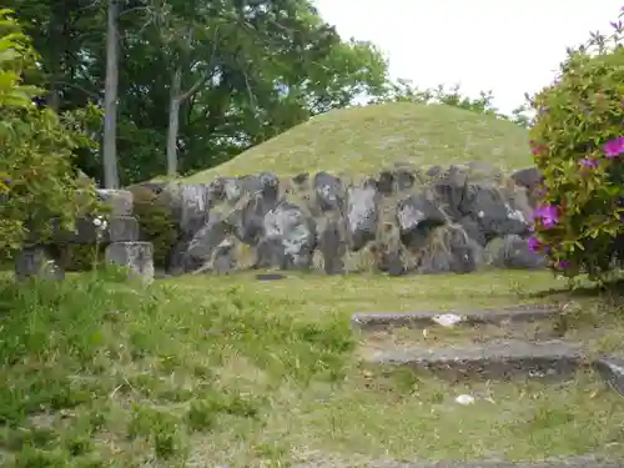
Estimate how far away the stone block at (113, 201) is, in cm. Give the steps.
Opposite edges: (99, 197), (133, 197)
Actual size ≈ 34.6 cm
Size in pixels = 133 - 99 = 34 px
Focal length ≈ 680 px
Distance from the camera = focal length · actual size / size in pixels = 680 · 34.6 / 34 = 692.0 cm
